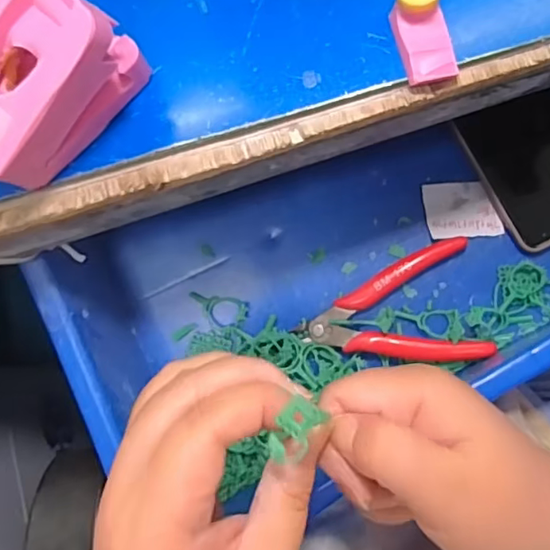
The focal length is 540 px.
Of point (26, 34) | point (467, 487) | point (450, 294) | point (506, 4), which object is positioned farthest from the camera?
point (450, 294)

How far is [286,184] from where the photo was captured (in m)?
0.357

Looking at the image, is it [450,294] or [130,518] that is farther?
[450,294]

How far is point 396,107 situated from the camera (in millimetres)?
223

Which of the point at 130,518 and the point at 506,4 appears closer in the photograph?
the point at 130,518

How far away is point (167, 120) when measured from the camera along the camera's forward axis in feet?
0.747

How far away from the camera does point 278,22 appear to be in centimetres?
23.1

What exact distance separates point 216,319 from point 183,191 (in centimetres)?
11.5

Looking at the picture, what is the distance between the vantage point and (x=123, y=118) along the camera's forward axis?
0.231 meters

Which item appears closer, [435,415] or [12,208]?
[435,415]

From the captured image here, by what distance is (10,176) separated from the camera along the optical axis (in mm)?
206

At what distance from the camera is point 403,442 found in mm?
180

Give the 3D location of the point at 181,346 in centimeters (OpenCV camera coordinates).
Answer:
(-5.6, 4.3, 35.7)

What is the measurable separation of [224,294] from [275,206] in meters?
0.066

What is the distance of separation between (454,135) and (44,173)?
0.247 meters

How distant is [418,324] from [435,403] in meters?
0.152

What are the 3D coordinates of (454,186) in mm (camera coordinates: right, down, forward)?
(121, -60, 346)

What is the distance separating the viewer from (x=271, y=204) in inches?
14.06

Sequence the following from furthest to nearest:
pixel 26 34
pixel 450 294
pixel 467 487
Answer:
1. pixel 450 294
2. pixel 26 34
3. pixel 467 487

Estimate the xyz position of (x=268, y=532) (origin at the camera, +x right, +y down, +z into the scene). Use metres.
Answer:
(0.000, 0.082, 0.186)

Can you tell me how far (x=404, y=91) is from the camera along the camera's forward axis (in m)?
0.222

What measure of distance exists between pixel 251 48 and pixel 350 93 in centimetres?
4.8

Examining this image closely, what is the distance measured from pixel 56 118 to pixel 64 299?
0.116m
